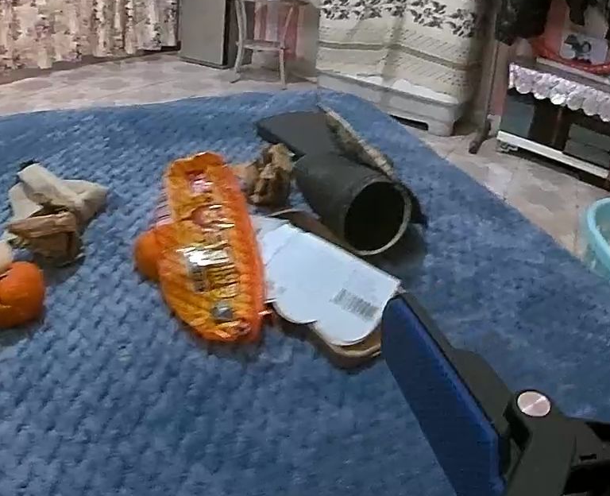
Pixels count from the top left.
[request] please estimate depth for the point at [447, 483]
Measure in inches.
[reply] Approximately 8.6 inches.
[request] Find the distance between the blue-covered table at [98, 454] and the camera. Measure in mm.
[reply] Approximately 202 millimeters.
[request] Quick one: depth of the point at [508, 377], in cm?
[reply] Approximately 28.4 centimeters.
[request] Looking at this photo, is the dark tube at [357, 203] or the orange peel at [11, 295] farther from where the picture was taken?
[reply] The dark tube.
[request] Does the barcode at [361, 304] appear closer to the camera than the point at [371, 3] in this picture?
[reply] Yep.
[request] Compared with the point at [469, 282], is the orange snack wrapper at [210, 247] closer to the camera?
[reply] Yep.
